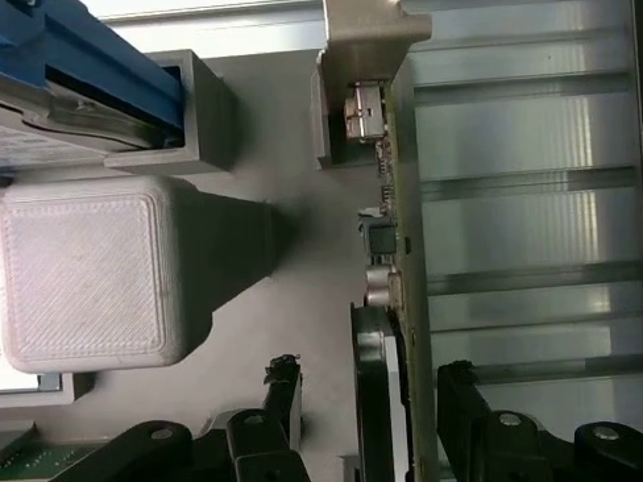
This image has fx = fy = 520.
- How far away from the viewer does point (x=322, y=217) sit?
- Roughly 21.3 cm from the viewpoint.
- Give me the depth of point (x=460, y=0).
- The camera is 20.9 cm from point (x=460, y=0).
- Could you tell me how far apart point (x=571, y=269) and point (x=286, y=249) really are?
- They're about 11.8 cm apart.
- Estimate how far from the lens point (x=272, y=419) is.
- Looks like 11.0 cm.
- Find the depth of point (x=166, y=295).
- It's 7.5 cm away.
